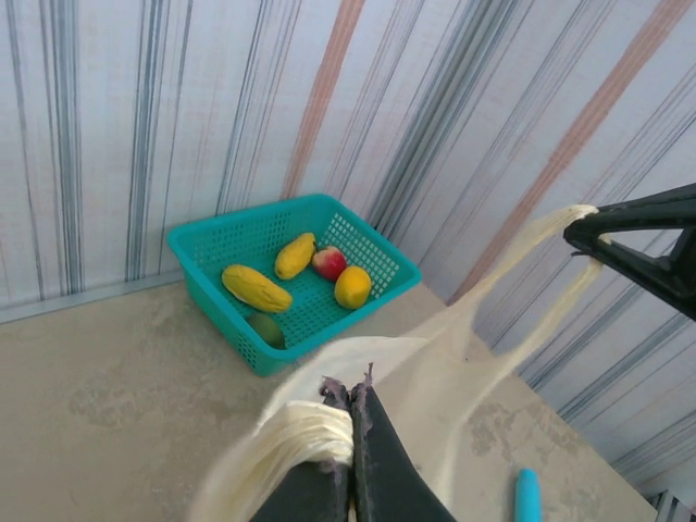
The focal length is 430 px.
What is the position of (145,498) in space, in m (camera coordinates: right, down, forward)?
(-0.206, 0.249, 0.435)

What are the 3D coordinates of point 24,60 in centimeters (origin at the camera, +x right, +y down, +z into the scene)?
(-30.6, -19.0, 40.2)

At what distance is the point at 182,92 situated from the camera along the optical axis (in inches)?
20.58

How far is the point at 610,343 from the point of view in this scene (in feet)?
2.376

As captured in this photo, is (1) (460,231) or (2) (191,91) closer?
(2) (191,91)

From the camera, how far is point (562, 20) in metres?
0.683

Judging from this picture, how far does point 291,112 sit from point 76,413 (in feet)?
1.613

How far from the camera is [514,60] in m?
0.747

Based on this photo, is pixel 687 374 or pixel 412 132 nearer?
pixel 687 374

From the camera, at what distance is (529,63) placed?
731mm

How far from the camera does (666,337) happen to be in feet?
2.188

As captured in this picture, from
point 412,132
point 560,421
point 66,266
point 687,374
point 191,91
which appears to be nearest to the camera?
point 191,91

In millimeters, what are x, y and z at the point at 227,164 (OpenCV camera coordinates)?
(-175, -142, 641)

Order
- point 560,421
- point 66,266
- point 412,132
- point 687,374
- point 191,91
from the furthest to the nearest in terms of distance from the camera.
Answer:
point 412,132 > point 560,421 > point 687,374 > point 66,266 > point 191,91

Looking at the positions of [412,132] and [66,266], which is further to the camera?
[412,132]

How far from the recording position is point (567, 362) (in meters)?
0.782

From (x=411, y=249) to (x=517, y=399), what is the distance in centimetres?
39.3

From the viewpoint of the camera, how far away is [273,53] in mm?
565

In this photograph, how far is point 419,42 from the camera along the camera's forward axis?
0.720 m

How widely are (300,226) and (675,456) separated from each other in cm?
74.8

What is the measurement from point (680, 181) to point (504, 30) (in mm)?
382

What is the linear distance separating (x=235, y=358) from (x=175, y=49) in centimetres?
40.2

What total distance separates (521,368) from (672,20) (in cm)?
62.0
